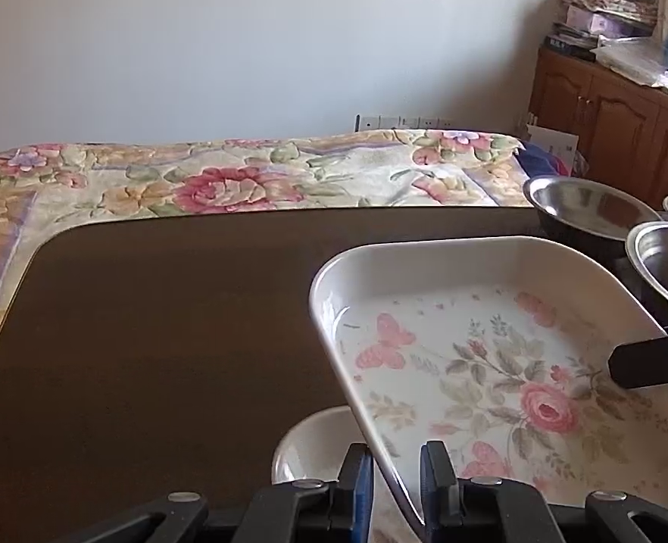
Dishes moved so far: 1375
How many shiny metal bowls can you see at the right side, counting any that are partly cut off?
At least two
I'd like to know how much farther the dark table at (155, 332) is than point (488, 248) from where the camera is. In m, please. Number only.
0.10
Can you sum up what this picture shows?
A black gripper holds a floral-patterned white dish above a dark table, with metal bowls to the right and a flowery cloth behind.
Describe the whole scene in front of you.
My black gripper is holding the rim of a white dish with pink flowers and butterflies over a dark table, with another pale dish partly hidden beneath it. Shiny metal bowls sit at the right, and a flower-patterned cloth lies beyond the table. Behind that are a plain pale wall with a row of sockets or switches and a brown wooden cabinet with things piled on top.
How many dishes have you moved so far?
I have moved 1375 dishes so far.
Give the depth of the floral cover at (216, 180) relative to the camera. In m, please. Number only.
1.23
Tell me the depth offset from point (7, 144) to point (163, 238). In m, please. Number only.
-1.49
